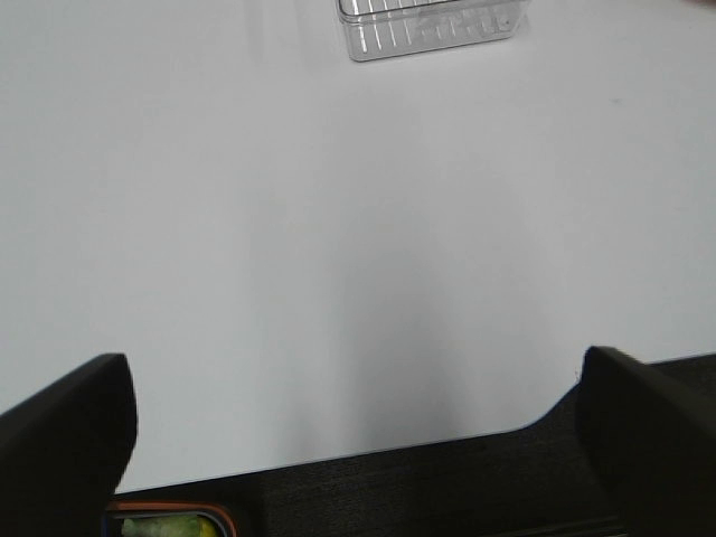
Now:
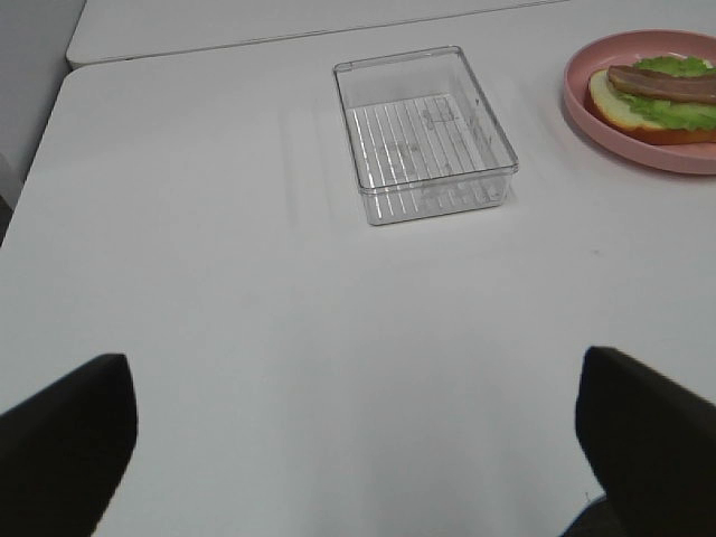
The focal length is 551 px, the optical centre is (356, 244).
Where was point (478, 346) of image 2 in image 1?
[473, 215]
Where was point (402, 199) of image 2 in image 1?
[393, 30]
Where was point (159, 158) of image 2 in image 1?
out of view
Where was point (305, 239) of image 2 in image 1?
[274, 79]
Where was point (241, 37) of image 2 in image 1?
out of view
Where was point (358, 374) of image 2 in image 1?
[339, 246]
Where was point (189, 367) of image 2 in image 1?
[146, 236]
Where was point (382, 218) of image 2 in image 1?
[367, 53]
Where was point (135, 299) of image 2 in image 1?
[73, 152]
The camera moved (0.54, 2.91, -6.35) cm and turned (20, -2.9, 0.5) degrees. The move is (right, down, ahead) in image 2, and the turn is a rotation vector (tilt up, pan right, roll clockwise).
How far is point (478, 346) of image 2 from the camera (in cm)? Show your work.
Match in image 1: (473, 215)
Lens distortion: small
Corrected for the turn = (473, 215) rotated by (-20, 2.9, -0.5) degrees = (509, 412)
Parallax in y = 412 - 346 = 66 px
Pixels from centre = 412 - 244 = 168 px
Depth = (focal length · move down - pixels from centre · move ahead) / parallax = (551 · 2.91 - 168 · (-6.35)) / 66 = (1603.41 - (-1066.8)) / 66 = 2670.21 / 66 = 40.5 cm
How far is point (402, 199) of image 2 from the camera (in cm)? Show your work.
Match in image 1: (393, 30)
Lens distortion: small
Corrected for the turn = (393, 30) rotated by (-20, 2.9, -0.5) degrees = (417, 231)
Parallax in y = 231 - 199 = 32 px
Pixels from centre = 231 - 244 = -13 px
Depth = (focal length · move down - pixels from centre · move ahead) / parallax = (551 · 2.91 - (-13) · (-6.35)) / 32 = (1603.41 - 82.55) / 32 = 1520.86 / 32 = 47.5 cm
